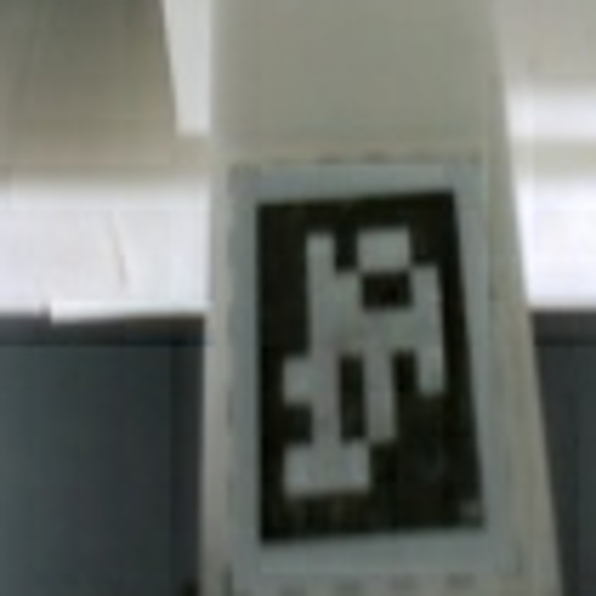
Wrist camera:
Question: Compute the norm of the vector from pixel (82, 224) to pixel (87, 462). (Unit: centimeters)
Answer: Around 10.9 cm

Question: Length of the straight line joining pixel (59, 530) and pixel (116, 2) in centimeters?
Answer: Around 14.1 cm

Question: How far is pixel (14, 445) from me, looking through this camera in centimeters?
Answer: Around 25.5 cm

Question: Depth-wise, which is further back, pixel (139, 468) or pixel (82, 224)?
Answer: Pixel (139, 468)

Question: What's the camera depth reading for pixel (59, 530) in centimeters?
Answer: Around 27.8 cm

